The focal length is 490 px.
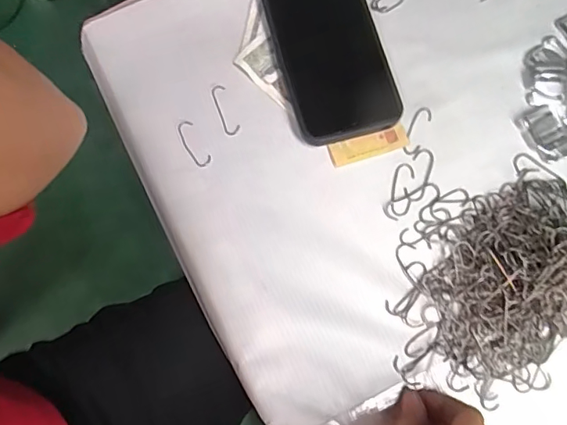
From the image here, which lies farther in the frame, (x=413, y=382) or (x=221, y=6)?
(x=221, y=6)

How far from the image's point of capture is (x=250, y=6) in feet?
1.335

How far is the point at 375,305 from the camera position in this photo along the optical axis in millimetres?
356

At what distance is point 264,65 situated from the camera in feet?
1.300

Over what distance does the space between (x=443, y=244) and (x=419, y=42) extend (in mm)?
171

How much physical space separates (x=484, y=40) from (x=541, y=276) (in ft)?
0.659

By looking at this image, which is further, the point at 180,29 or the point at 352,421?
the point at 180,29

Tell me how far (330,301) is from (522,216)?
0.152 meters

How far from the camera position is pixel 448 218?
372mm

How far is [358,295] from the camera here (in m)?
0.357

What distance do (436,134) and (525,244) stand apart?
106mm

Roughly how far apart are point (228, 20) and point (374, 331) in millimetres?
272

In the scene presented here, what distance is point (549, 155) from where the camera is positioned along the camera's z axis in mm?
380

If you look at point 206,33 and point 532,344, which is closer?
point 532,344

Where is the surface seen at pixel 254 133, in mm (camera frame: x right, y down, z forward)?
(-23, -62, 388)

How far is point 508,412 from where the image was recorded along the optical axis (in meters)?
0.339

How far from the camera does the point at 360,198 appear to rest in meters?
0.375

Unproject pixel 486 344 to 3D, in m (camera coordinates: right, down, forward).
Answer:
(0.144, 0.094, 0.346)

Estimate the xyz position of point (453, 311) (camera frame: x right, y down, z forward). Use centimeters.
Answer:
(12.2, 7.1, 35.2)

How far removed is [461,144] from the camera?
0.385 metres

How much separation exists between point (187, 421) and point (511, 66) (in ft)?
1.294
